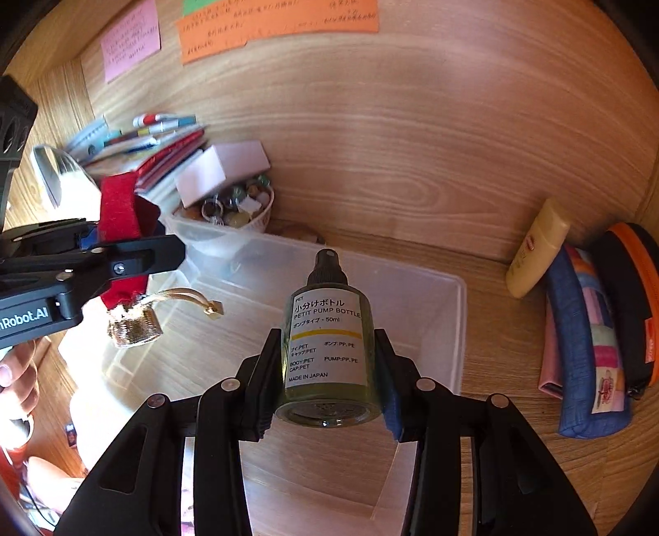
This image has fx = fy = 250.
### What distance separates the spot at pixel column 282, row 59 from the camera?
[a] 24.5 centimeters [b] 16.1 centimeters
[b]

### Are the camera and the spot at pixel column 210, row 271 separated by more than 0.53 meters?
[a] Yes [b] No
[b]

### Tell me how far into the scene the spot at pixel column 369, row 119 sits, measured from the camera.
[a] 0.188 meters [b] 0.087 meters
[a]

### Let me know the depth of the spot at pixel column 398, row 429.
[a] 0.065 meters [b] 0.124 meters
[a]

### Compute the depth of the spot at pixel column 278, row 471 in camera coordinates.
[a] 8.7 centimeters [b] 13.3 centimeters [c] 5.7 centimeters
[b]

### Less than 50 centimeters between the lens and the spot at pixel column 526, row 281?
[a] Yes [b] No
[a]

